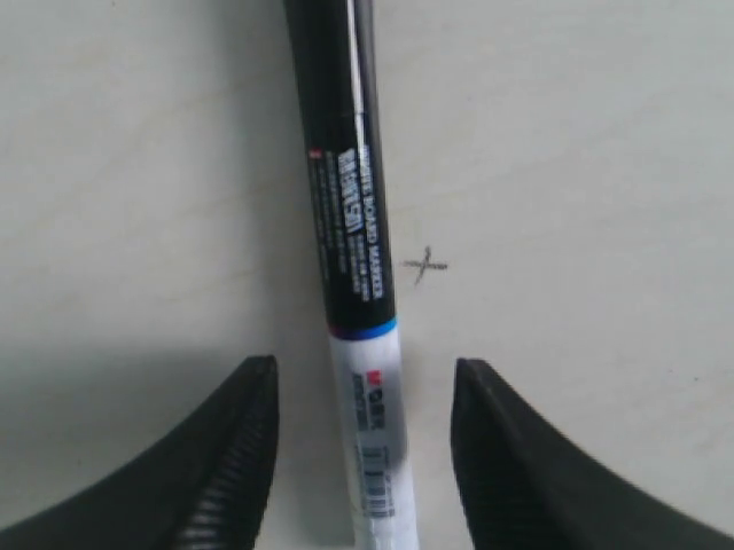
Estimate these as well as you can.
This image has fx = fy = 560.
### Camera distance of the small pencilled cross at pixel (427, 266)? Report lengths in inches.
~4.9 in

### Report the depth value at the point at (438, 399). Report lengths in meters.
~0.136 m

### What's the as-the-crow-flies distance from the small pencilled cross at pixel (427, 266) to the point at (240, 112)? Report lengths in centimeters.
~5.1 cm

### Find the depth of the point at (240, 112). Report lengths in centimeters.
~11.4 cm

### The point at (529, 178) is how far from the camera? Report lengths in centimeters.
~11.9 cm

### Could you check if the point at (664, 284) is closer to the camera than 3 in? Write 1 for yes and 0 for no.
0

